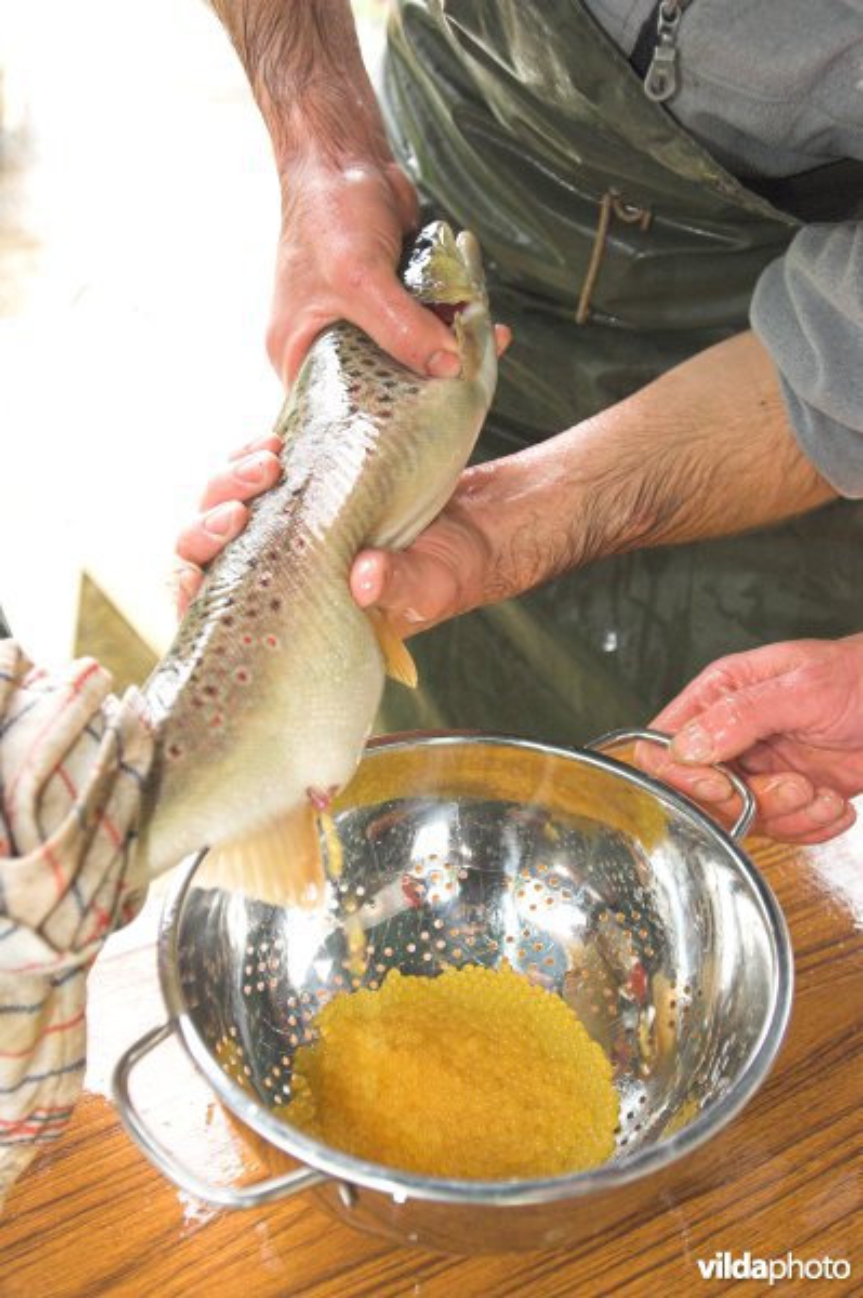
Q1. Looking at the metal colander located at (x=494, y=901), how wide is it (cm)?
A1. ~29.0 cm.

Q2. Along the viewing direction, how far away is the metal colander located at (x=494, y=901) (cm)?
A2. ~98.3 cm.

